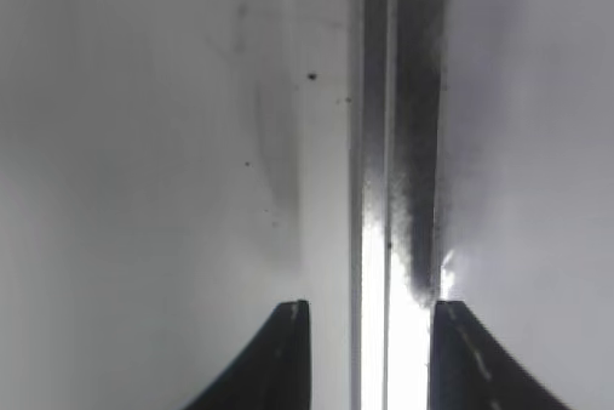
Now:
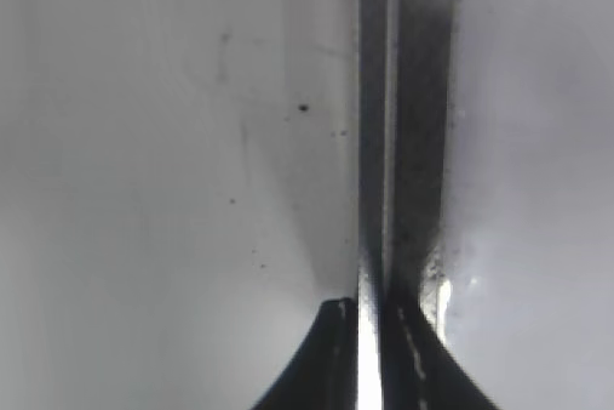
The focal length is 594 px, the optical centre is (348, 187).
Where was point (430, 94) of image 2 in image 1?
[425, 66]
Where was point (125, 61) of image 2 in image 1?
[155, 36]
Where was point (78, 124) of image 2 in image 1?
[110, 93]
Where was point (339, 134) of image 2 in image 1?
[344, 100]
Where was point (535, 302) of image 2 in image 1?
[519, 258]
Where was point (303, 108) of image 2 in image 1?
[311, 77]
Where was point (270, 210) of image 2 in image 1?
[282, 173]
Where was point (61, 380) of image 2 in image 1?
[87, 332]
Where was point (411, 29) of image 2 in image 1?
[408, 8]
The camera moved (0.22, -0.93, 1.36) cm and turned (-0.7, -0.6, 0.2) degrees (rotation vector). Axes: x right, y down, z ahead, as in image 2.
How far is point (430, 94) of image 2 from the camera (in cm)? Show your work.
Match in image 1: (425, 66)
Lens distortion: small
Without the rotation = (425, 66) rotated by (0.7, 0.6, -0.2) degrees = (431, 58)
Parallax in y = 58 - 94 = -36 px
Pixels from centre = 58 - 187 = -129 px
Depth = (focal length × move down - pixels from centre × move ahead) / parallax = (594 × (-0.93) - (-129) × 1.36) / (-36) = (-552.42 - (-175.44)) / (-36) = -376.98 / (-36) = 10.5 cm
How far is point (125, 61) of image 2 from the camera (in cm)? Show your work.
Match in image 1: (155, 36)
Lens distortion: small
Without the rotation = (155, 36) rotated by (0.7, 0.6, -0.2) degrees = (161, 29)
Parallax in x = 161 - 125 = 36 px
Pixels from centre = 161 - 348 = -187 px
Depth = (focal length × move right - pixels from centre × move ahead) / parallax = (594 × 0.22 - (-187) × 1.36) / 36 = (130.68 - (-254.32)) / 36 = 385 / 36 = 10.7 cm
